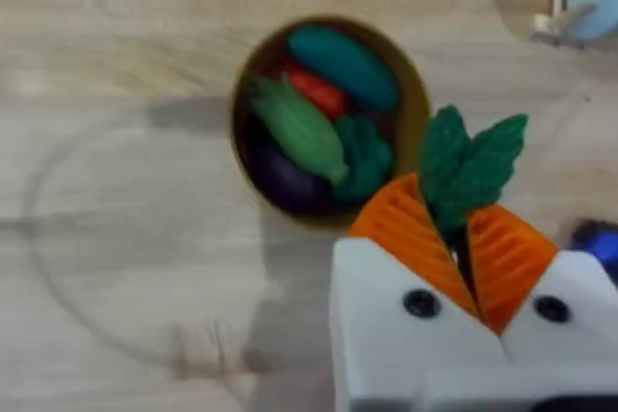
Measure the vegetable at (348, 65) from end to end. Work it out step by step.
Physical size ~ 8.9 cm
Edge pixels: (296, 31), (399, 98)
Size in the image = sqrt((399 - 296)**2 + (98 - 31)**2) = 123 px
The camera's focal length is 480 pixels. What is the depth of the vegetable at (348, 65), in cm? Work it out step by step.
Distance from the camera = focal length * physical size / size in the image = 480 * 8.9 / 123 = 34.7 cm
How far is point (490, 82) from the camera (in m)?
0.455
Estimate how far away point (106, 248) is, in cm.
38.4
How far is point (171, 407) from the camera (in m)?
0.380
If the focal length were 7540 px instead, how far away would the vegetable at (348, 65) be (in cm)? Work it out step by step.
Distance from the camera = focal length * physical size / size in the image = 7540 * 8.9 / 123 = 545.6 cm
